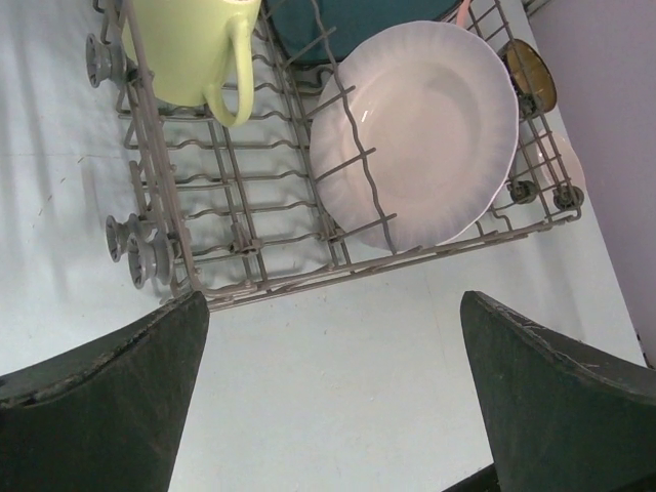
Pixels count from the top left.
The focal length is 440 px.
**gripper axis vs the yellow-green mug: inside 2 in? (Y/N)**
N

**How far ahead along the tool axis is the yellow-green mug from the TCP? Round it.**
The yellow-green mug: 8 in.

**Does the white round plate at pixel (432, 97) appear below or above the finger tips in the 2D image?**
In the 2D image, the white round plate at pixel (432, 97) is above the finger tips.

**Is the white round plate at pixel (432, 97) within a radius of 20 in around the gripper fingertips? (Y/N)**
Y

